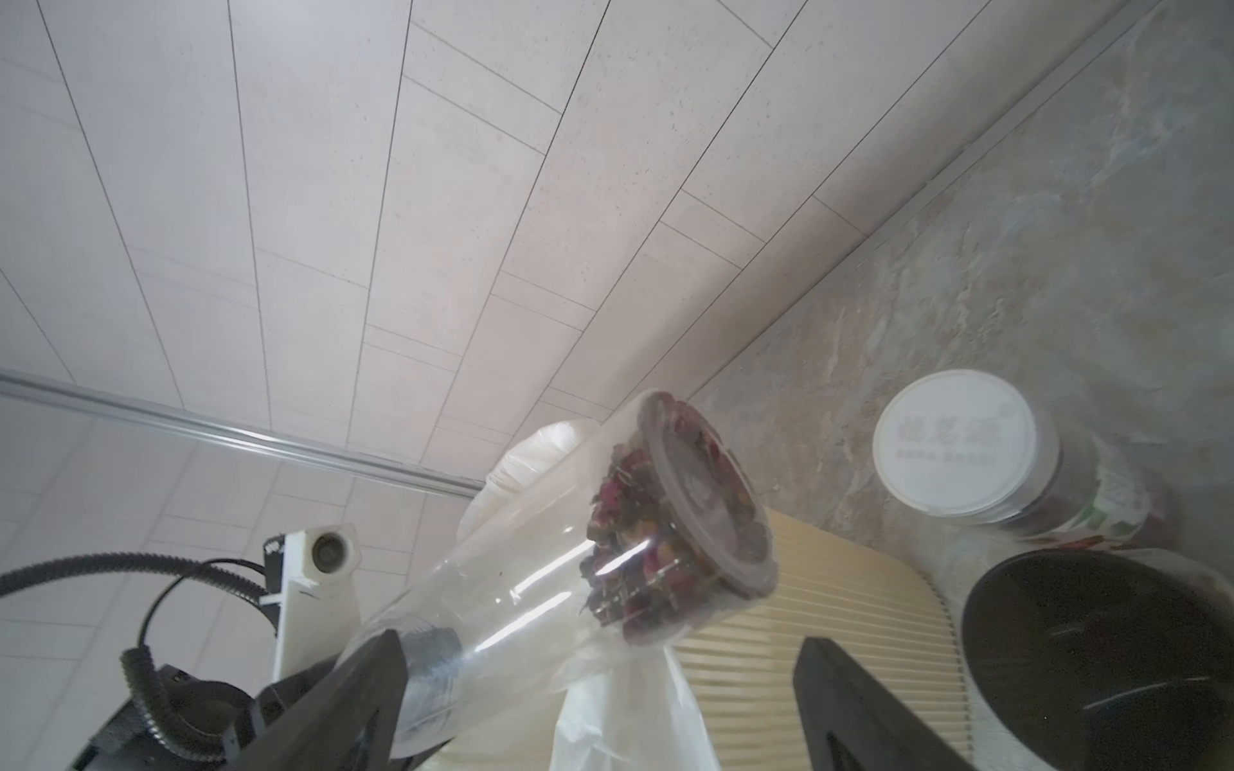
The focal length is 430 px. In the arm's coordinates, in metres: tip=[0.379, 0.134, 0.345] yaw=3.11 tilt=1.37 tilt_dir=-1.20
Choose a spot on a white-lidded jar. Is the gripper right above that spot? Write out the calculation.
White-lidded jar: pixel (954, 447)
Going straight down, the gripper lands at: (1116, 718)
Error right in the picture ≈ 0.024 m, ignoring height (the point only appears left of the landing spot because of the viewpoint)
Error up in the picture ≈ 0.088 m
Picture right, in the arm's axes = (cos(yaw), sin(yaw)) = (cos(3.11), sin(3.11)) = (-1.000, 0.032)
Picture up, in the arm's axes = (-sin(yaw), cos(yaw)) = (-0.032, -1.000)
Move = error right × picture right + error up × picture up = 0.024 × (-1.000, 0.032) + 0.088 × (-0.032, -1.000) = (-0.027, -0.087) m
New position = tip + move = (0.379, 0.134) + (-0.027, -0.087) = (0.352, 0.047) m
Length of the move = √((-0.027)² + (-0.087)²) = 0.091 m
Lined up (within 0.02 m)? 0.091 ≥ 0.02, so no
